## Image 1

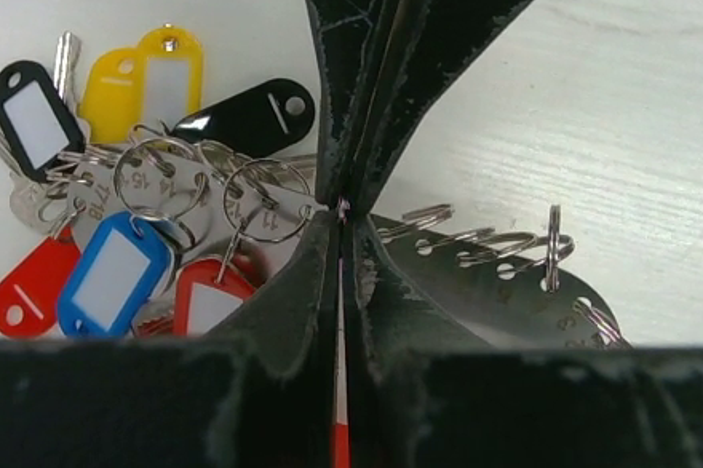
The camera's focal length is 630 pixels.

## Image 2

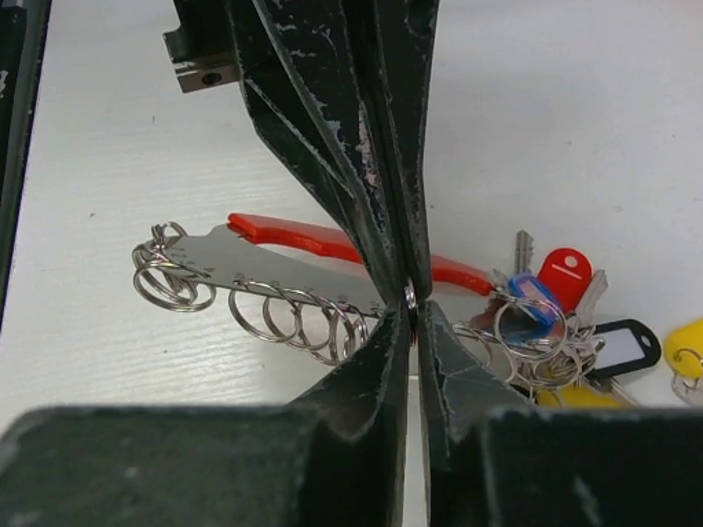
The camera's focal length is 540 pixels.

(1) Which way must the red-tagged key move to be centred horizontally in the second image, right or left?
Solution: Left
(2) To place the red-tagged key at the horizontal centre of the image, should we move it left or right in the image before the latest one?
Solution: Right
